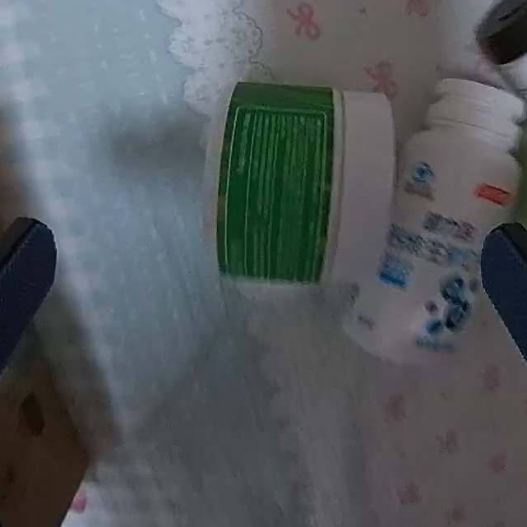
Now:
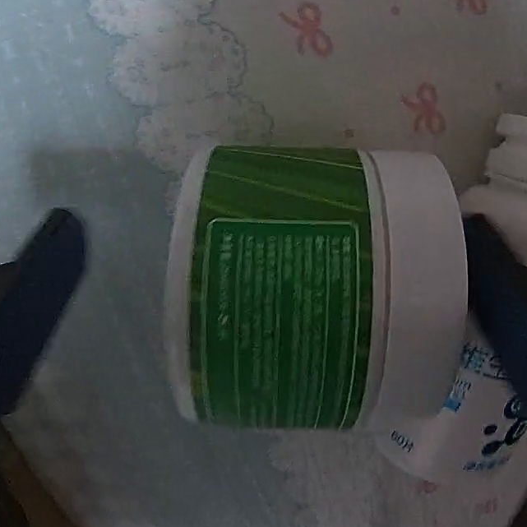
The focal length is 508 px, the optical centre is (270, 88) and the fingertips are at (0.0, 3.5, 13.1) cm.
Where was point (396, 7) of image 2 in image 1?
[364, 9]
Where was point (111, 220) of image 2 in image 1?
[159, 147]
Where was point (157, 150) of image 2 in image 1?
[197, 100]
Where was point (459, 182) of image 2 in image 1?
[403, 122]
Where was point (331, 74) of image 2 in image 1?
[318, 52]
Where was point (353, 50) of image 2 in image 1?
[334, 36]
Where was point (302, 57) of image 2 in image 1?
[299, 39]
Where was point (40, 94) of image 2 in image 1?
[116, 57]
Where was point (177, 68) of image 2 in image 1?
[215, 43]
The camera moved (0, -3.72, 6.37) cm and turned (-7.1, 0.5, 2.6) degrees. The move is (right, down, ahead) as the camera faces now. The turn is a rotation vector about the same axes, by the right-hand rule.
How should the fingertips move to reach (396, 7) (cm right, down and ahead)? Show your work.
In image 1: (364, 9)
Lens distortion: small
Corrected for the turn = (364, 9) rotated by (7.1, -0.5, -2.6) degrees = (357, -61)
Parallax in y = -61 - 7 = -68 px
Pixels from centre = -61 - 88 = -149 px
Depth = (focal length × move down - pixels from centre × move ahead) / parallax = (508 × (-3.72) - (-149) × 6.37) / (-68) = (-1889.76 - (-949.13)) / (-68) = -940.63 / (-68) = 13.8 cm
Right of the camera = (x - centre x) × depth / focal length = (396 - 270) × 13.8 / 508 = 3.4 cm
Down from the camera = (y - centre y) × depth / focal length = (7 - 88) × 13.8 / 508 = -2.2 cm
Offset = (right, down, depth) - fingertips = (3.4, -2.2, 13.8) - (0.0, 3.5, 13.1) = (3.4, -5.7, 0.7) cm
Between the fingers? no
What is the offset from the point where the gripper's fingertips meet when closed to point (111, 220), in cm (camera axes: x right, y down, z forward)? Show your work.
In image 1: (159, 147)
Lens distortion: large, but it has little effect on this depth
Corrected for the turn = (159, 147) rotated by (7.1, -0.5, -2.6) degrees = (157, 89)
Parallax in y = 89 - 220 = -131 px
Pixels from centre = 89 - 88 = 1 px
Depth = (focal length × move down - pixels from centre × move ahead) / parallax = (508 × (-3.72) - 1 × 6.37) / (-131) = (-1889.76 - 6.37) / (-131) = -1896.13 / (-131) = 14.5 cm
Right of the camera ≈ -4.8 cm
Down from the camera ≈ 4.0 cm
Offset = (right, down, depth) - fingertips = (-4.8, 4.0, 14.5) - (0.0, 3.5, 13.1) = (-4.8, 0.5, 1.4) cm
Between the fingers? maybe
